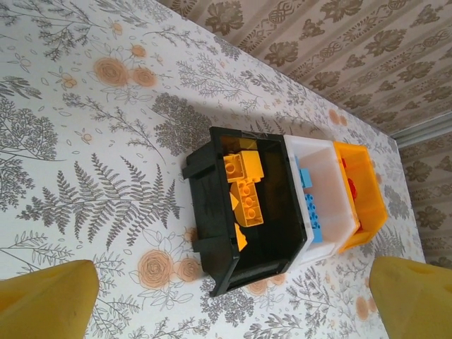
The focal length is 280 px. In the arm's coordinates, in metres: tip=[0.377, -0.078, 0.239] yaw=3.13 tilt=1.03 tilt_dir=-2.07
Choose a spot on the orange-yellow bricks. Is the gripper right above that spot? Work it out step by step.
Orange-yellow bricks: at (244, 191)
Where the gripper would land: (90, 283)
Gap right in the picture: about 0.175 m
Gap up in the picture: about 0.120 m
Picture right, in the arm's axes = (cos(yaw), sin(yaw)) = (cos(3.13), sin(3.13)) = (-1.000, 0.012)
Picture up, in the arm's axes = (-sin(yaw), cos(yaw)) = (-0.012, -1.000)
Move = gap right * picture right + gap up * picture up = 0.175 * (-1.000, 0.012) + 0.120 * (-0.012, -1.000) = (-0.176, -0.118) m
New position = tip + move = (0.377, -0.078) + (-0.176, -0.118) = (0.201, -0.196) m
Distance to move = sqrt((-0.176)^2 + (-0.118)^2) = 0.212 m
Lined up (within 0.02 m)? 0.212 >= 0.02, so no
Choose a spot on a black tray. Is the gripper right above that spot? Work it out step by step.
Black tray: at (212, 233)
Where the gripper would land: (90, 283)
Gap right in the picture: about 0.108 m
Gap up in the picture: about 0.051 m
Picture right, in the arm's axes = (cos(yaw), sin(yaw)) = (cos(3.13), sin(3.13)) = (-1.000, 0.012)
Picture up, in the arm's axes = (-sin(yaw), cos(yaw)) = (-0.012, -1.000)
Move = gap right * picture right + gap up * picture up = 0.108 * (-1.000, 0.012) + 0.051 * (-0.012, -1.000) = (-0.109, -0.050) m
New position = tip + move = (0.377, -0.078) + (-0.109, -0.050) = (0.268, -0.128) m
Distance to move = sqrt((-0.109)^2 + (-0.050)^2) = 0.120 m
Lined up (within 0.02 m)? 0.120 >= 0.02, so no
